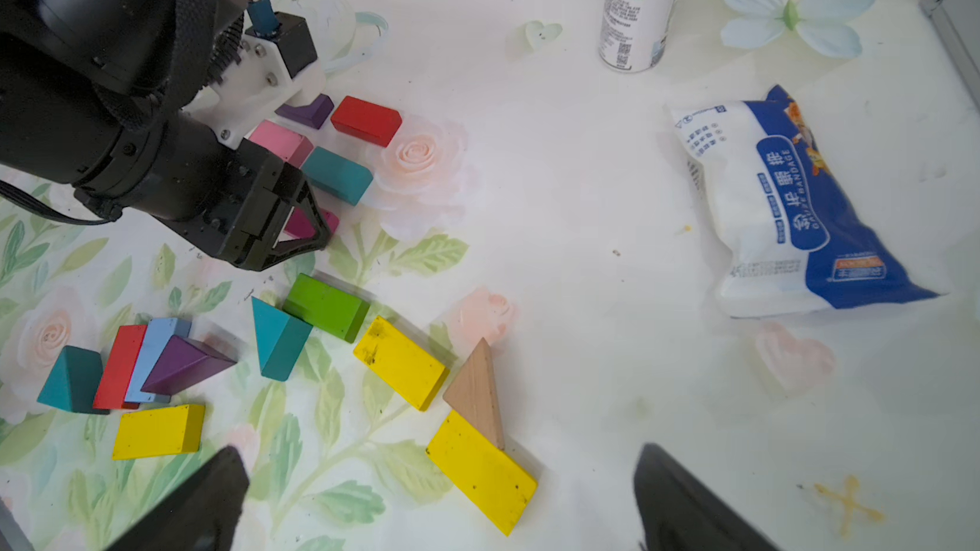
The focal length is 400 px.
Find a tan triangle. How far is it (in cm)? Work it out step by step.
Pixel: (473, 398)
Opposite edges: (445, 401), (496, 393)
Size in the image = sqrt((496 - 445)**2 + (401 - 393)**2) = 52 px
Physical size ~ 3.0 cm
Distance = focal length * physical size / size in the image = 400 * 3.0 / 52 = 23.1 cm
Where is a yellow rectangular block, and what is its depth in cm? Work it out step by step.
Pixel: (156, 433)
Opposite edges: (117, 436), (202, 427)
Size in the image = sqrt((202 - 117)**2 + (436 - 427)**2) = 85 px
Physical size ~ 6.4 cm
Distance = focal length * physical size / size in the image = 400 * 6.4 / 85 = 30.1 cm
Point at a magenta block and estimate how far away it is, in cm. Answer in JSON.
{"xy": [191, 361], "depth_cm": 28.2}
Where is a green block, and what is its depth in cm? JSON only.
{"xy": [328, 307], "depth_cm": 28.5}
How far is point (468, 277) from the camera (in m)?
0.284
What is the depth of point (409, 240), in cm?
30.7
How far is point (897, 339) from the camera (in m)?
0.211
